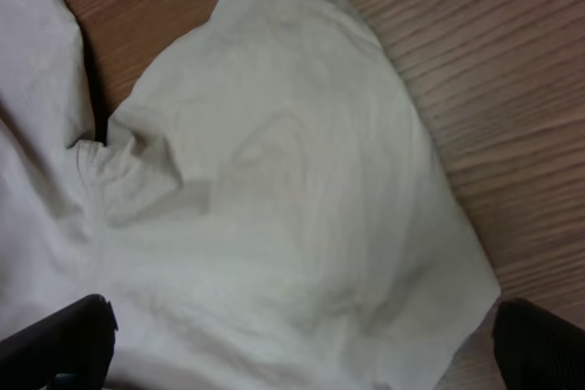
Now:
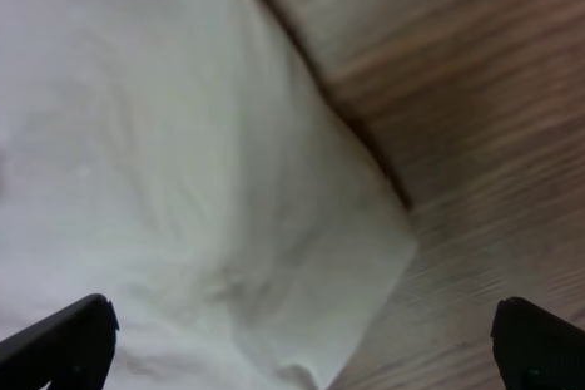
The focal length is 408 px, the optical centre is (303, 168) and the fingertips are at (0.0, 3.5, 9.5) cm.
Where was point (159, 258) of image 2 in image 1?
[296, 277]
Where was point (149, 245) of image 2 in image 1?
[291, 265]
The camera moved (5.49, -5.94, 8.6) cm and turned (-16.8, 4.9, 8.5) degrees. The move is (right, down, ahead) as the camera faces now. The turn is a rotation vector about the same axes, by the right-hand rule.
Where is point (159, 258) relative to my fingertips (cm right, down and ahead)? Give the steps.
Same point in image 1: (296, 277)
Lens distortion: small
With the camera's turn undone = (296, 277) rotated by (16.8, -4.9, -8.5) degrees = (269, 158)
Parallax in x = 269 − 159 = 110 px
Pixels from centre = 269 − 303 = -34 px
Depth = (focal length × move right − pixels from centre × move ahead) ÷ parallax = (408 × 5.49 − (-34) × 8.6) ÷ 110 = (2239.92 − (-292.4)) ÷ 110 = 2532.32 ÷ 110 = 23.0 cm
Right of the camera = (x − centre x) × depth ÷ focal length = (159 − 303) × 23.0 ÷ 408 = -8.1 cm
Down from the camera = (y − centre y) × depth ÷ focal length = (258 − 168) × 23.0 ÷ 408 = 5.1 cm
From the fingertips = (right, down, depth) − fingertips = (-8.1, 5.1, 23.0) − (0.0, 3.5, 9.5) = (-8.1, 1.6, 13.5) cm
Is that point where the fingertips would close? no
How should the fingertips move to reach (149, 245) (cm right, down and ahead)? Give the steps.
Same point in image 1: (291, 265)
Lens distortion: small
With the camera's turn undone = (291, 265) rotated by (16.8, -4.9, -8.5) degrees = (262, 147)
Parallax in x = 262 − 149 = 113 px
Pixels from centre = 262 − 303 = -41 px
Depth = (focal length × move right − pixels from centre × move ahead) ÷ parallax = (408 × 5.49 − (-41) × 8.6) ÷ 113 = (2239.92 − (-352.6)) ÷ 113 = 2592.52 ÷ 113 = 22.9 cm
Right of the camera = (x − centre x) × depth ÷ focal length = (149 − 303) × 22.9 ÷ 408 = -8.6 cm
Down from the camera = (y − centre y) × depth ÷ focal length = (245 − 168) × 22.9 ÷ 408 = 4.3 cm
From the fingertips = (right, down, depth) − fingertips = (-8.6, 4.3, 22.9) − (0.0, 3.5, 9.5) = (-8.6, 0.8, 13.4) cm
Is that point where the fingertips would close? no
